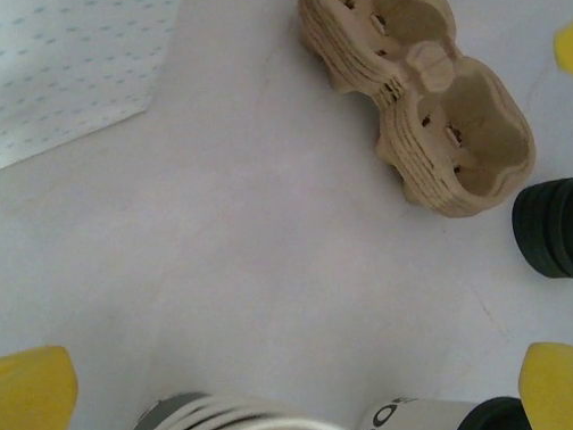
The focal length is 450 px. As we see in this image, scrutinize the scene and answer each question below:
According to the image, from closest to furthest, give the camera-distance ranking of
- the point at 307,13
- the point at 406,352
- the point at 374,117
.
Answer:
the point at 307,13 → the point at 406,352 → the point at 374,117

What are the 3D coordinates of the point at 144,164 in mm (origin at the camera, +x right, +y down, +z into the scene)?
(-93, -33, 292)

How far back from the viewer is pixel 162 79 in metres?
0.309

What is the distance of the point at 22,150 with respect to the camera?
254mm

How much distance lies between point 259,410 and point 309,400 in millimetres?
164

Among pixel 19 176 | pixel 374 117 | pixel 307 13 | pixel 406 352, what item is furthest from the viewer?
pixel 374 117

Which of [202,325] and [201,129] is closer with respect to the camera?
[202,325]

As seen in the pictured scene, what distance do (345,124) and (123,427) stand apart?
0.853ft

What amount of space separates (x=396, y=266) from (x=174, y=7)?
0.794ft

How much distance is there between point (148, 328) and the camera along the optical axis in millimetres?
271

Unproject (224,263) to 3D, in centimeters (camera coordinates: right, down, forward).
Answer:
(-4.1, 3.2, 29.8)

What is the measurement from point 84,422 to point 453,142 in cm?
31.7

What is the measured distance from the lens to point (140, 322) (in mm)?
271

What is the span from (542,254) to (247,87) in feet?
0.942

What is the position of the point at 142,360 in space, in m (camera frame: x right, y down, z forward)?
(-0.085, 0.086, 0.266)

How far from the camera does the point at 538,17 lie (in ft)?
1.626

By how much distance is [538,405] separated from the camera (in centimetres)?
8.9

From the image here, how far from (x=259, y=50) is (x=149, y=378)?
24.5 centimetres

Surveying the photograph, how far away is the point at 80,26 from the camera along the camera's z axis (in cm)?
18.3

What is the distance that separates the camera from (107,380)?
0.257 meters

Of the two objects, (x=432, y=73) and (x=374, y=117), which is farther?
(x=374, y=117)

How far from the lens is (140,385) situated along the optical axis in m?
0.263

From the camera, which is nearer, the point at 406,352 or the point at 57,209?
the point at 57,209
